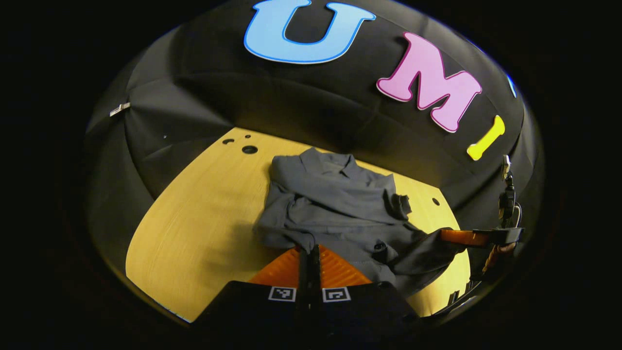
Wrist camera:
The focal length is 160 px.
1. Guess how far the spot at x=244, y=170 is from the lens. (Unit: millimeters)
Approximately 413 mm
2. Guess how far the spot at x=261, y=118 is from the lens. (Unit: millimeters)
Approximately 502 mm
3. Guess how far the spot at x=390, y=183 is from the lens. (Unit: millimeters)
Approximately 471 mm
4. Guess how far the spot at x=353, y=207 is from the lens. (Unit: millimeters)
Approximately 360 mm
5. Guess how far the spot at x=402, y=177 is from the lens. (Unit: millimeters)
Approximately 603 mm
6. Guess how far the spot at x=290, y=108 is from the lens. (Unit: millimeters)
Approximately 445 mm
